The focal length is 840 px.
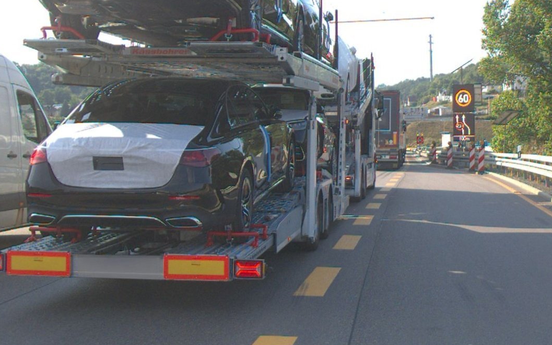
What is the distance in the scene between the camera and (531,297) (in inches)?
311

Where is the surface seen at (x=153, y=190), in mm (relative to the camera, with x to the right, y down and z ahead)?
(-980, 134, 6939)

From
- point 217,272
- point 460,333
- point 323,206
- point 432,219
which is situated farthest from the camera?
point 432,219

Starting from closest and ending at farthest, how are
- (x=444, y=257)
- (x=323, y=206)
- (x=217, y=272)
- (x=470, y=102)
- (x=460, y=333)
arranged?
(x=460, y=333), (x=217, y=272), (x=444, y=257), (x=323, y=206), (x=470, y=102)

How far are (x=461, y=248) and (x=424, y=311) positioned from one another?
441cm

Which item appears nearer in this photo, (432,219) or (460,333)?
(460,333)

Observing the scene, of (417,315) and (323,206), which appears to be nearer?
(417,315)

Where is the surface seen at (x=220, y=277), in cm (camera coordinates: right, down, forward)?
(-45, 82, 700)

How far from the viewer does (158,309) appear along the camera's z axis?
24.8 feet

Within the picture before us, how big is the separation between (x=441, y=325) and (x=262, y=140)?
4091 mm

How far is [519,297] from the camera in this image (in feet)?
26.0

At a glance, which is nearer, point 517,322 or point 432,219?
point 517,322

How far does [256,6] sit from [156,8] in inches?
37.1

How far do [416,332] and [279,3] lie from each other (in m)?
4.17

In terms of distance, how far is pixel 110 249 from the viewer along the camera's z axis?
8.10 metres

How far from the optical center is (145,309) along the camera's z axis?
7.60 m

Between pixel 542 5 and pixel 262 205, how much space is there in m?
72.3

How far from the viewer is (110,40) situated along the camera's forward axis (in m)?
8.19

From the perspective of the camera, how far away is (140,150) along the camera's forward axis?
688cm

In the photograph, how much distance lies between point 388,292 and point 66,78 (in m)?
3.95

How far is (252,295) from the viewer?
26.5 feet

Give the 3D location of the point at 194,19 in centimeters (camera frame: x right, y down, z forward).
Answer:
(-75, -133, 776)

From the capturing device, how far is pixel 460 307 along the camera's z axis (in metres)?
7.42
